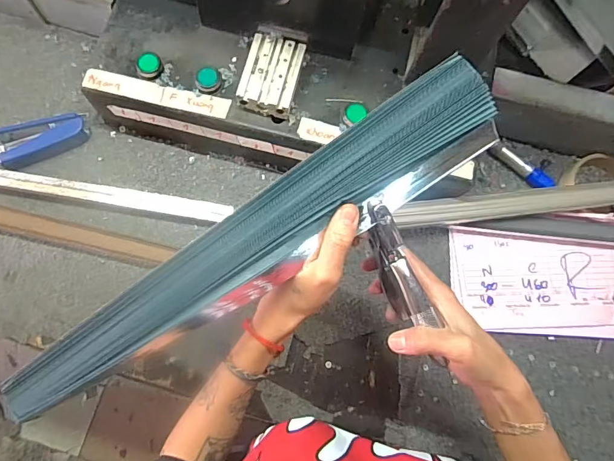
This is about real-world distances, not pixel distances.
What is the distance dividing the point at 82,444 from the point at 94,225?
106.4cm

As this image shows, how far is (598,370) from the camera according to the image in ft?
1.675

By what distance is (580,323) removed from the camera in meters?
0.520

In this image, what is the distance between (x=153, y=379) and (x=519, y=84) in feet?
1.776

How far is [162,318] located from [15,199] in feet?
1.114

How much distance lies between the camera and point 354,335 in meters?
0.498

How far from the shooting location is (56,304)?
0.478 m

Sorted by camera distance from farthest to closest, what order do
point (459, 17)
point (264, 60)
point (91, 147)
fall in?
point (91, 147)
point (264, 60)
point (459, 17)

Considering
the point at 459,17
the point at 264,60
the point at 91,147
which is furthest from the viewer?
the point at 91,147

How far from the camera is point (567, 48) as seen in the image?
49.6 cm

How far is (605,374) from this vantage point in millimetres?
509

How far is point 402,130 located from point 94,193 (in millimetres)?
382

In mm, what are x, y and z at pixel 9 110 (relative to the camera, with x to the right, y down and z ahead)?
(-392, -158, 531)

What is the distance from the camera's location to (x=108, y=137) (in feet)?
1.746

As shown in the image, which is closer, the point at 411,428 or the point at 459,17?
the point at 459,17

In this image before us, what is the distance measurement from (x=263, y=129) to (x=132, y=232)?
0.206 meters

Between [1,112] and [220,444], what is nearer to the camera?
[220,444]

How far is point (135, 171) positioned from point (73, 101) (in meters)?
0.133

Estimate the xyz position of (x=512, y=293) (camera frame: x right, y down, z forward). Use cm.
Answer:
(24.3, 7.5, 52.3)

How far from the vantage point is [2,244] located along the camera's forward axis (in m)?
0.490

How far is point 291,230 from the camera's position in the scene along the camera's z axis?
295 millimetres

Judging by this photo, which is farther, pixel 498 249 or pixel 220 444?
pixel 498 249

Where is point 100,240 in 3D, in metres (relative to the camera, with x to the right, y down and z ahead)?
(-0.254, 0.012, 0.502)
